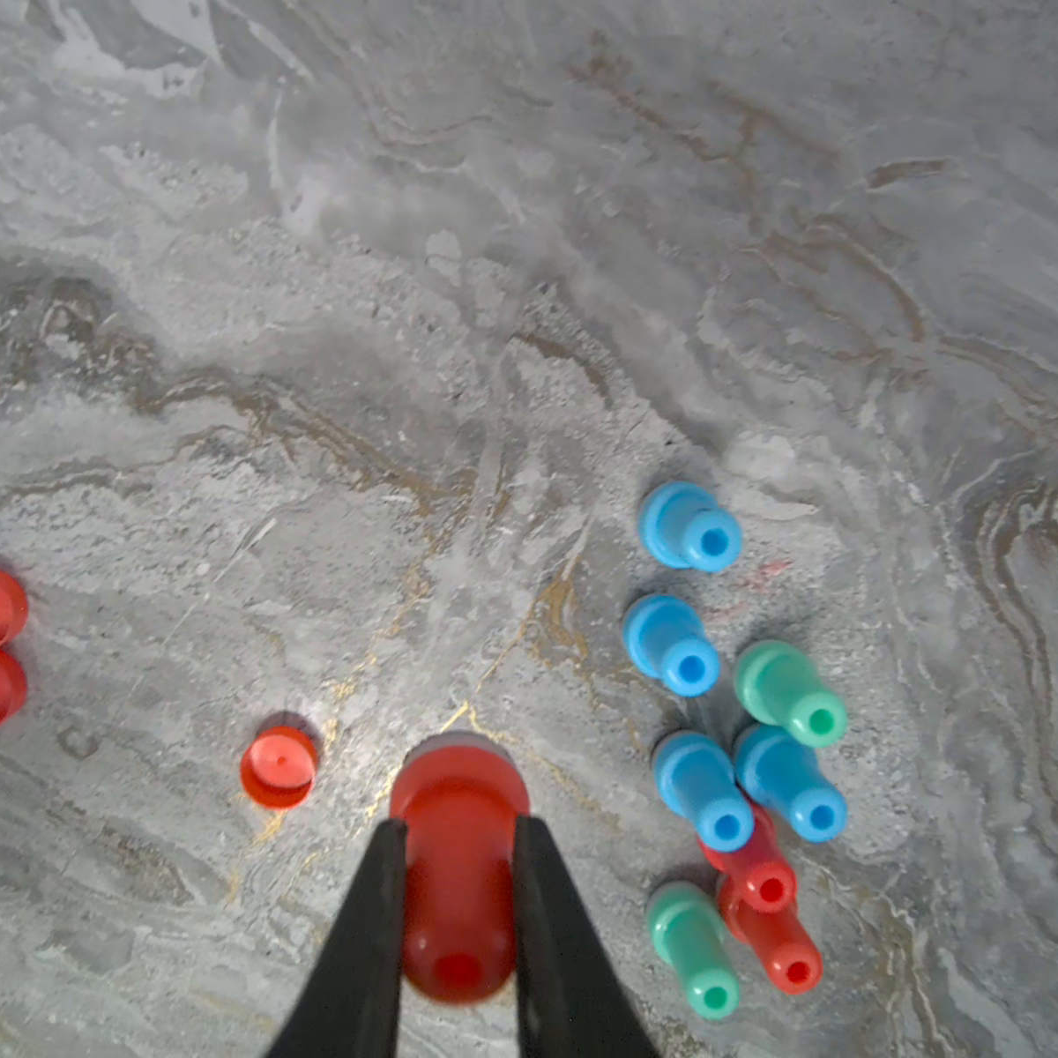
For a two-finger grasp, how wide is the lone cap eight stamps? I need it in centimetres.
~2.4 centimetres

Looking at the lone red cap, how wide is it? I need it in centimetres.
~2.7 centimetres

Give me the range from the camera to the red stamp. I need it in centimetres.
~7.9 centimetres

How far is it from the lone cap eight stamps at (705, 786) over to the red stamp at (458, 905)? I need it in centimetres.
~13.8 centimetres

